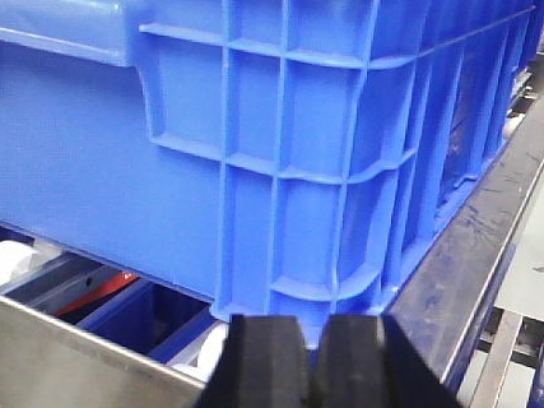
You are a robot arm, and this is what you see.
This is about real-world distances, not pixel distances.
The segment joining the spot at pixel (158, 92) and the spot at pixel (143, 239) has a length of 8.3cm.
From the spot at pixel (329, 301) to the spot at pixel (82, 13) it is 15.9cm.
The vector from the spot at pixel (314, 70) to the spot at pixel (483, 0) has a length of 16.6cm.
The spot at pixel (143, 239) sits 32.0cm from the camera.
